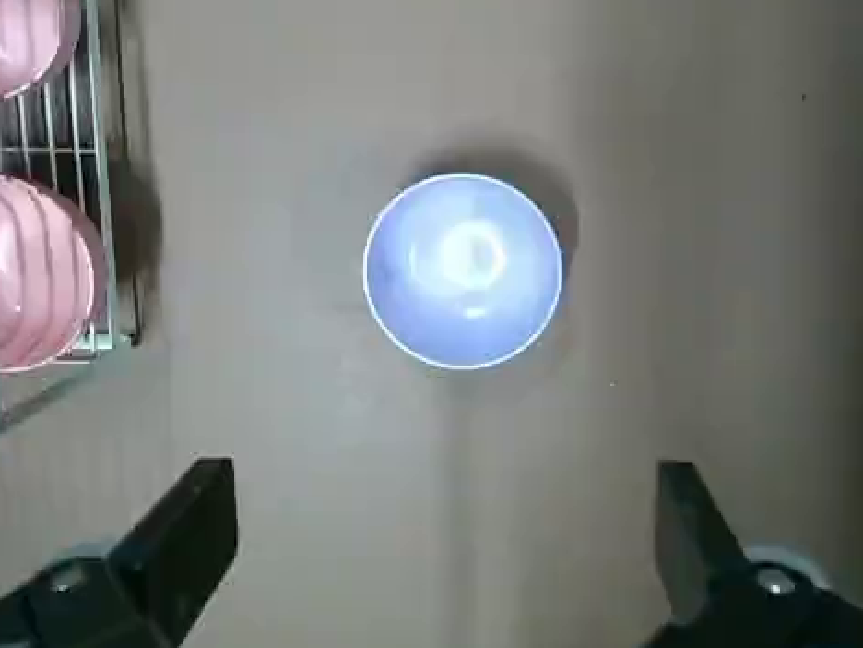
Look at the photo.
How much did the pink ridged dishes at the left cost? The photo gives no price, so I can't tell what they cost.
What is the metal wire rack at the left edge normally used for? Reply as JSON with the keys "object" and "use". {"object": "wire rack", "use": "holding or drying dishes"}
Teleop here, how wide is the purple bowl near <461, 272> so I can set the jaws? For the purple bowl near <461, 272>, the width is 138 millimeters.
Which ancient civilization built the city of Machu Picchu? The Inca built Machu Picchu.
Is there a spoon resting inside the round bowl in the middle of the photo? No, there is no spoon in the bowl.
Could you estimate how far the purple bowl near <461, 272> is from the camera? Relative to the camera, the purple bowl near <461, 272> sits at a depth of 537 millimeters.
